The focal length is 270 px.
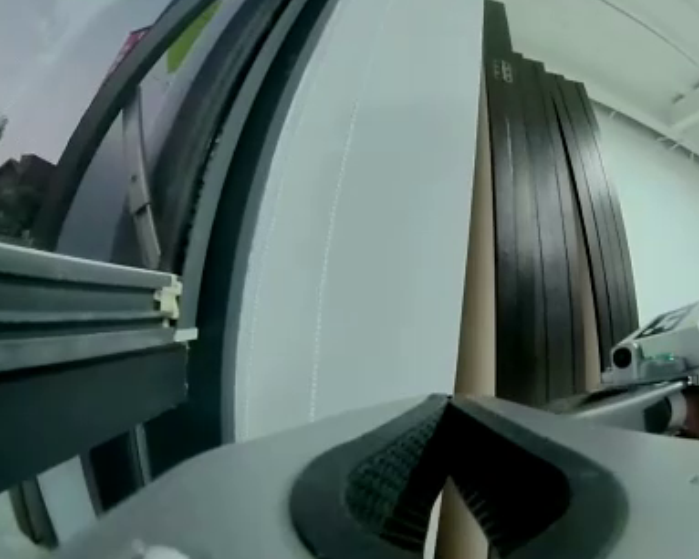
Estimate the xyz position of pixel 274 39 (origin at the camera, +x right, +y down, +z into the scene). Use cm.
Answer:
(-11.1, -28.3, 28.0)

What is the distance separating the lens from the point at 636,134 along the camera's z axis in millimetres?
1185

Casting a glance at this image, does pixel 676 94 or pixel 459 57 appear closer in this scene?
pixel 459 57

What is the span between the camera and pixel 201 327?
29.5 centimetres

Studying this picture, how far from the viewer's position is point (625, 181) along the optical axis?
1.186 m

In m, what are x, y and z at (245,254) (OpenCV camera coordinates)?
(-0.116, -0.026, 0.314)

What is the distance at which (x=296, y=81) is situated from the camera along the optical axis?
1.055 feet

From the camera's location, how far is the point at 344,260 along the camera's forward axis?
30.9 centimetres

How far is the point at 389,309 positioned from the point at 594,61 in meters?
2.228

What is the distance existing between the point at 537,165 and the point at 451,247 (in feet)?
1.161

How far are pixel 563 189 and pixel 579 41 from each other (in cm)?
168.1

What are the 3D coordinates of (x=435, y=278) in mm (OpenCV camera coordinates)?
(93, -1, 294)

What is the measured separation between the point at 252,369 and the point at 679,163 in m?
3.073

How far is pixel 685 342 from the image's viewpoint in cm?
9.9

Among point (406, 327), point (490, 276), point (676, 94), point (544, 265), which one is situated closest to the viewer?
point (406, 327)

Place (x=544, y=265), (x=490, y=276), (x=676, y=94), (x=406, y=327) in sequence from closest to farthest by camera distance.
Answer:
(x=406, y=327)
(x=490, y=276)
(x=544, y=265)
(x=676, y=94)

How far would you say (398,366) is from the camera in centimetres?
29.3

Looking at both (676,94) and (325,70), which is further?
(676,94)

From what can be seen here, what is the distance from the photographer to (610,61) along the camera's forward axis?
94.8cm

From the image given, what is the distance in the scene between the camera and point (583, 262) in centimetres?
41.8

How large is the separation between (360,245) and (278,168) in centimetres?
13.7

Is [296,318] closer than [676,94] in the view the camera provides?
Yes

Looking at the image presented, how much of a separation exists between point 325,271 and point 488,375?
253mm
